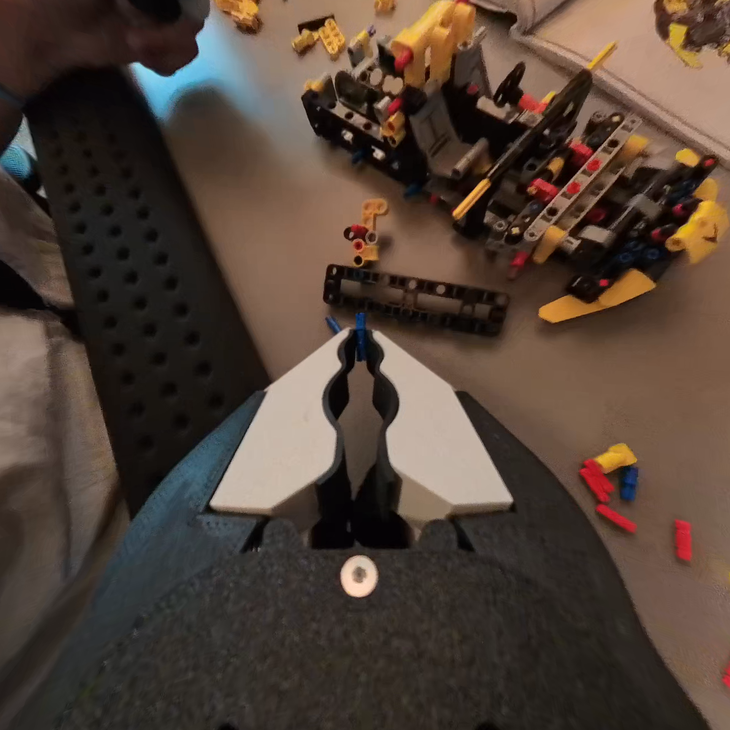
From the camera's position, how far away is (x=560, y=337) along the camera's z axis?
0.165m

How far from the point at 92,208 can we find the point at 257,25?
8.41 inches

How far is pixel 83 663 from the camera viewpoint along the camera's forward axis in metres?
0.044

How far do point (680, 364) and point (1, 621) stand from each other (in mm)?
374

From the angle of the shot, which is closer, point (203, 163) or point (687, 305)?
point (687, 305)

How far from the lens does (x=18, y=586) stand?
0.549 ft

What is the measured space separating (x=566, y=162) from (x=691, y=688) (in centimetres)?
24.4

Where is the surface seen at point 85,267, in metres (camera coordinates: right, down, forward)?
(-0.192, -0.067, 0.210)

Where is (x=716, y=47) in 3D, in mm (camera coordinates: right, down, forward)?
(209, -188, 182)

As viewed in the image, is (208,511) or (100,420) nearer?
(208,511)

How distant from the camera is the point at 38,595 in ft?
0.570

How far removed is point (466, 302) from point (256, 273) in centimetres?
14.0

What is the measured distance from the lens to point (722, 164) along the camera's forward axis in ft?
0.554

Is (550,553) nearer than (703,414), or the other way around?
(550,553)

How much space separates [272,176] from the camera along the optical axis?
227 mm

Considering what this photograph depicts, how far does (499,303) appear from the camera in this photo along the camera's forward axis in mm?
161

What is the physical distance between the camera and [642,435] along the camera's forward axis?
0.484ft
